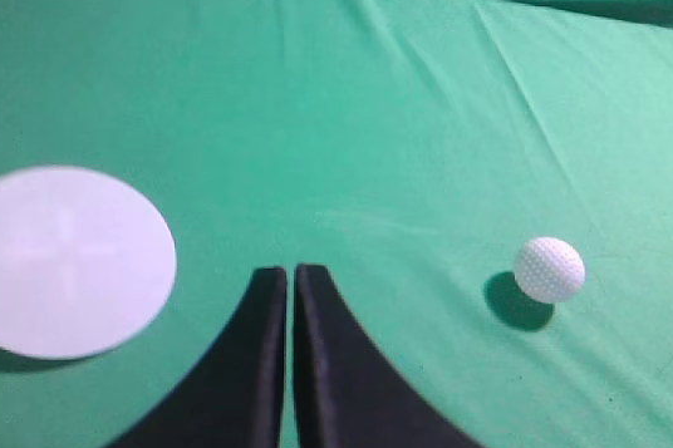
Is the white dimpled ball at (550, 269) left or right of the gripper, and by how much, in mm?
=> 154 mm to the right
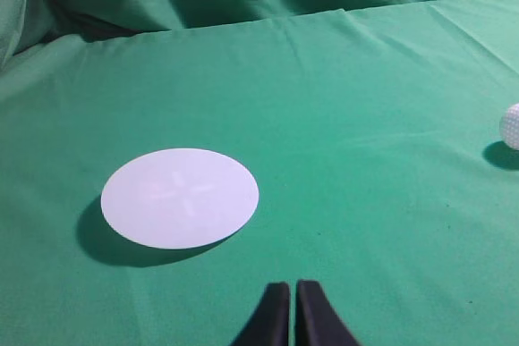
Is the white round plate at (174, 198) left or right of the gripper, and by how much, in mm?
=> 92 mm to the left
